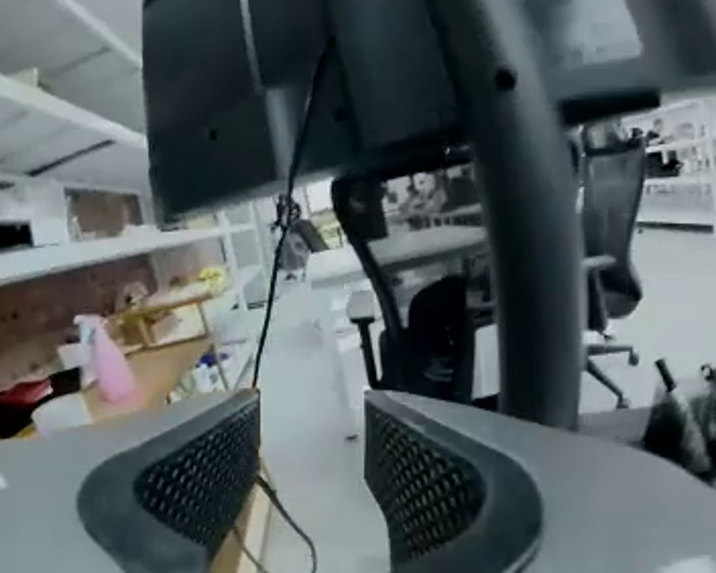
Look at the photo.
Give the range difference of the spot at [375, 374] relative to the spot at [149, 372].
a. 0.259 m
b. 0.088 m
c. 0.151 m
Answer:
a
the depth at the spot at [106, 100]?
a. 1.084 m
b. 0.772 m
Answer:
a
Could you estimate how far the spot at [53, 173] is from the camera?
a. 1.841 m
b. 2.623 m
c. 0.906 m
d. 1.292 m
Answer:
c
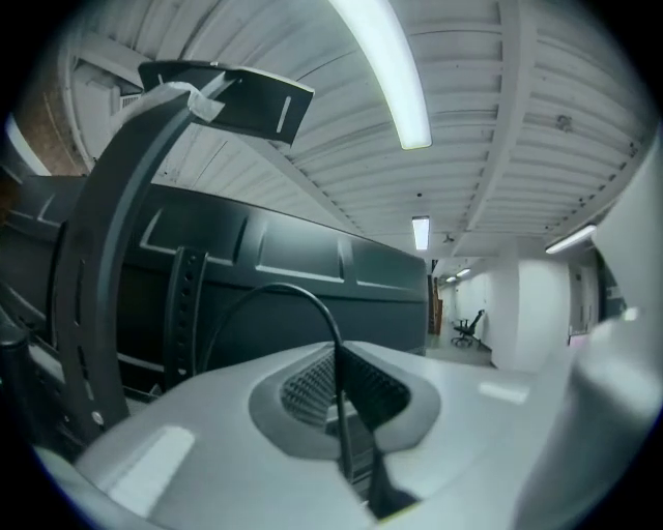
the depth at the spot at [398, 322]?
a. 0.142 m
b. 0.546 m
c. 1.071 m
d. 0.278 m
Answer:
d
Could you estimate how far the spot at [334, 162] is from the camera?
a. 1.415 m
b. 0.660 m
c. 0.308 m
d. 3.032 m
Answer:
a
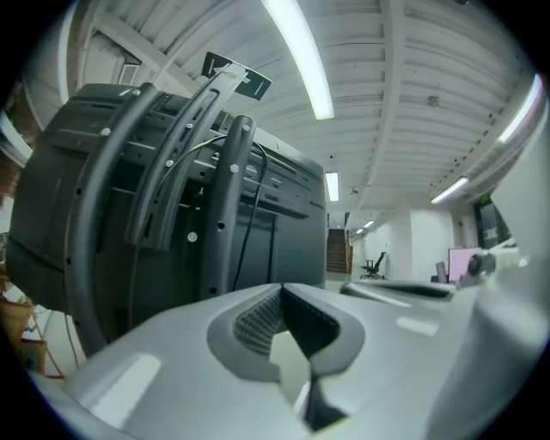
the depth at the spot at [218, 146]?
a. 0.363 m
b. 0.223 m
Answer:
b
Could you estimate how far the spot at [267, 266] is from the camera?
a. 0.209 m
b. 0.336 m
Answer:
b
